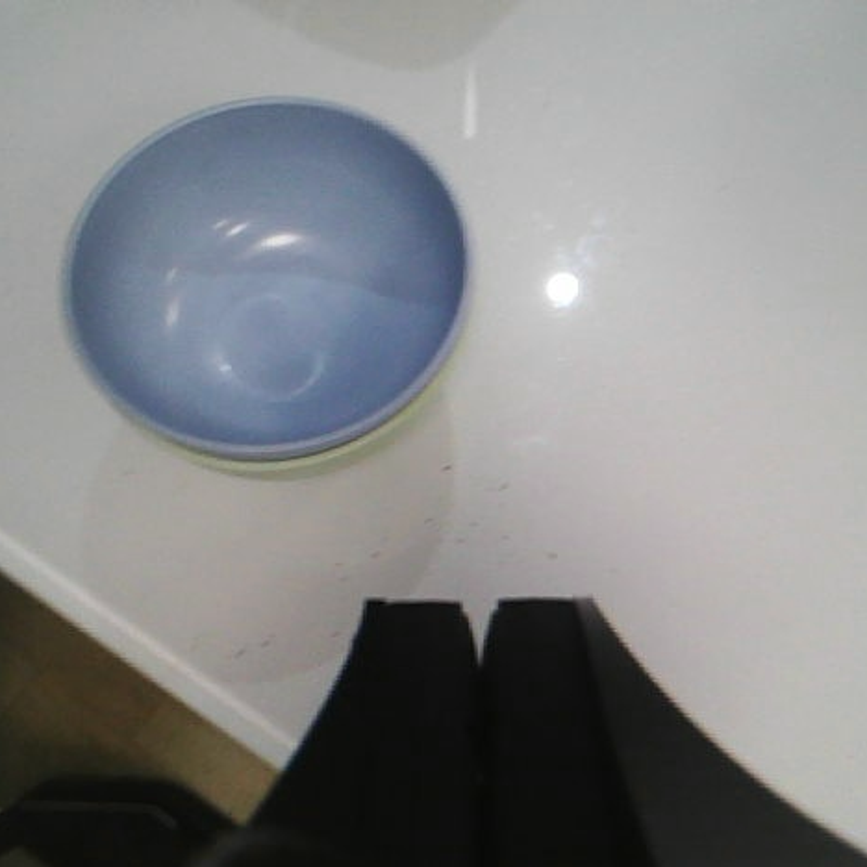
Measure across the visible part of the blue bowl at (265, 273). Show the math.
Actual size ≈ 13.2 cm
Edges: (65, 280), (464, 280)
Apparent size = 464 − 65 = 399 px
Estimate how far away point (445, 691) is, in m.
0.092
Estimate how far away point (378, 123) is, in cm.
32.5
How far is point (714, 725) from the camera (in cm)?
31.3
